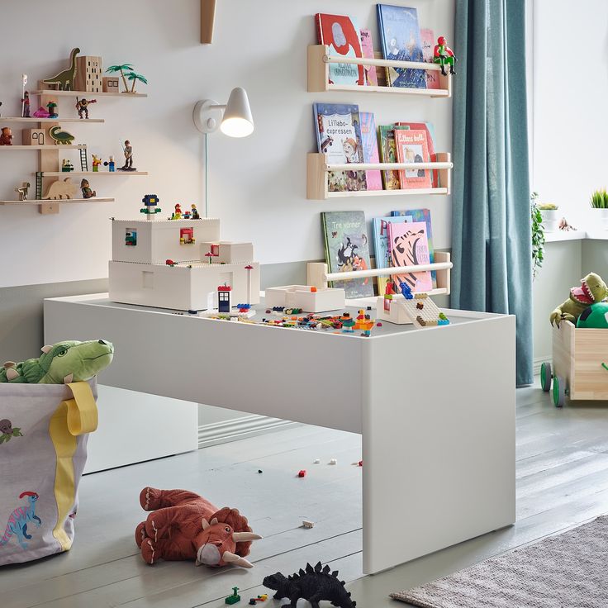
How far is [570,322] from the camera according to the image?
4.24 meters

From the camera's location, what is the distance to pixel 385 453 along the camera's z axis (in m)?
2.38

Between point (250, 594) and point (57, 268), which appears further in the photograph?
point (57, 268)

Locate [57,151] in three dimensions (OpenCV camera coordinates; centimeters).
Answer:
(-78, -48, 309)

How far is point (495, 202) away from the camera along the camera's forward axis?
4422 mm

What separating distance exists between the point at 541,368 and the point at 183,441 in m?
1.86

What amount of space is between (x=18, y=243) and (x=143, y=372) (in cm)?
58

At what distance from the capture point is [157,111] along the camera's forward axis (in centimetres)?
333

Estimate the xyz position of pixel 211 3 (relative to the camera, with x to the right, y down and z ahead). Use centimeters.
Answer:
(-32, -103, 336)

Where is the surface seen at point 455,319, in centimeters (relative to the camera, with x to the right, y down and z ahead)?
(42, 4, 271)

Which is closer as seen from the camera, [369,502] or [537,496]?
[369,502]

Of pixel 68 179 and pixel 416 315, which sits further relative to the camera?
pixel 68 179

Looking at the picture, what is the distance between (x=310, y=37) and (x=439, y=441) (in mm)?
1885

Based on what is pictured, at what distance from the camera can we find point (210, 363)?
2746 mm

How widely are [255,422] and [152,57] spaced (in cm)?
142

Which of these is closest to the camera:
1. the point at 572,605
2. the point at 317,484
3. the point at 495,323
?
the point at 572,605

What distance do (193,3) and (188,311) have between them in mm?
1175

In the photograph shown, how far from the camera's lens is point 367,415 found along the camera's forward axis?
2.34m

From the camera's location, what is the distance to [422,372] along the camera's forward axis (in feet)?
8.05

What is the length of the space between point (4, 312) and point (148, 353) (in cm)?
51

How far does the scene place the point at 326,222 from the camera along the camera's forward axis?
3875mm

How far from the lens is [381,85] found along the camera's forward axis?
4.01m

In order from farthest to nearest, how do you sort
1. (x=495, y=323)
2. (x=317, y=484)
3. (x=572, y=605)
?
(x=317, y=484) > (x=495, y=323) > (x=572, y=605)
